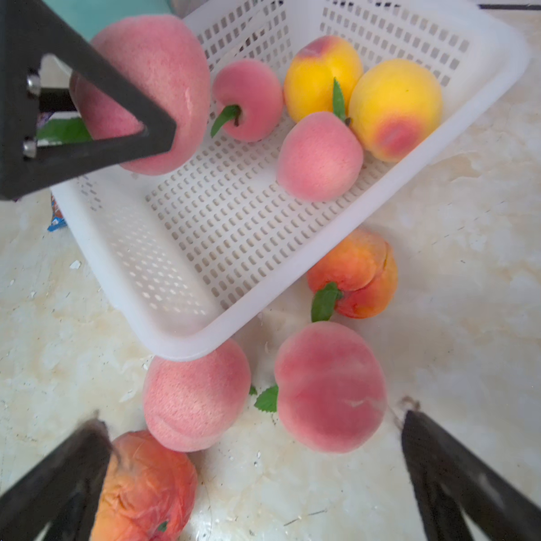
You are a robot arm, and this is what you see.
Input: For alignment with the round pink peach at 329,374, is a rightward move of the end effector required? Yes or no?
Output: Yes.
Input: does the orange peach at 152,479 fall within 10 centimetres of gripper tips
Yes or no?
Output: No.
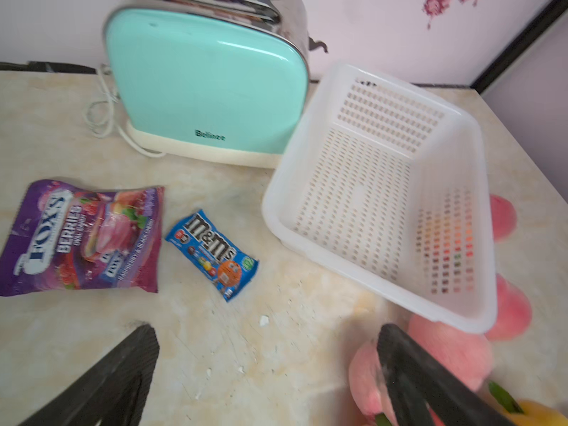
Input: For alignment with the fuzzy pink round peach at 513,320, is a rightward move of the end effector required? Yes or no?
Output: Yes.
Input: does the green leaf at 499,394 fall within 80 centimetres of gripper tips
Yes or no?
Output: Yes.
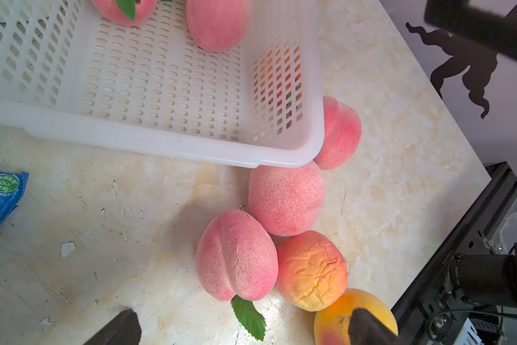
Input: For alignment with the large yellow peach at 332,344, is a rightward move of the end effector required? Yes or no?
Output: Yes.
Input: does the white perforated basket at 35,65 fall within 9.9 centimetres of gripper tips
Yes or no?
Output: No.
